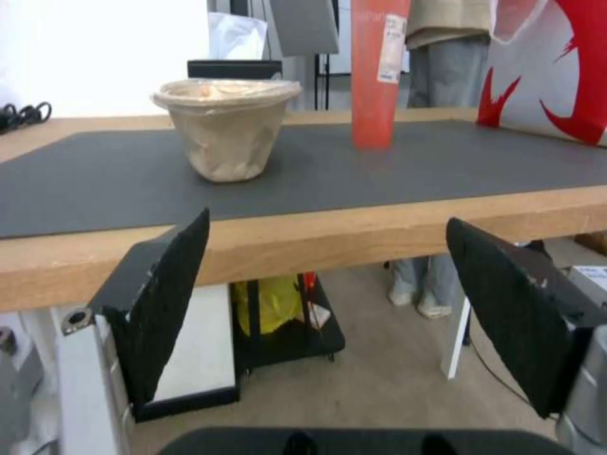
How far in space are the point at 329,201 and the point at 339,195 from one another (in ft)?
0.055

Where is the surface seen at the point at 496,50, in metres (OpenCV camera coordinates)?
(0.346, -0.239, 0.547)

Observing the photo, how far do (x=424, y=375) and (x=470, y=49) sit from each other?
873 millimetres

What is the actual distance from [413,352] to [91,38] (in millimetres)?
1277

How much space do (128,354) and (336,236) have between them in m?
0.160

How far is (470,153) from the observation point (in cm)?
41.4

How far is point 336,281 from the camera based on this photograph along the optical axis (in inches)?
63.95

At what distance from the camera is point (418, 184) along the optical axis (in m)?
0.305

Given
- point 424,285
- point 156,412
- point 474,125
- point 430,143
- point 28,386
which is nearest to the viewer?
point 28,386

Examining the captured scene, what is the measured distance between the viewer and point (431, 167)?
1.167ft

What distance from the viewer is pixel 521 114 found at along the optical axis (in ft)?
1.748

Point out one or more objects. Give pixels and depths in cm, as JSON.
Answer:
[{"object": "tan bowl", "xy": [227, 127], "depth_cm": 26.1}, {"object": "cup", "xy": [376, 76], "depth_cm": 39.4}]

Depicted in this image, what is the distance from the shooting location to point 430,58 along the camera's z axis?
1.135m

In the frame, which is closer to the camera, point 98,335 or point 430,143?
point 98,335

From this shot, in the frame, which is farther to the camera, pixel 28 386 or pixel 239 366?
pixel 239 366

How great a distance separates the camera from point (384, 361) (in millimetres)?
1186

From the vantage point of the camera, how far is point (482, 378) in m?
1.126

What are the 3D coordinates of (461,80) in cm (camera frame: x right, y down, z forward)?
(54.8, -38.4, 106.0)
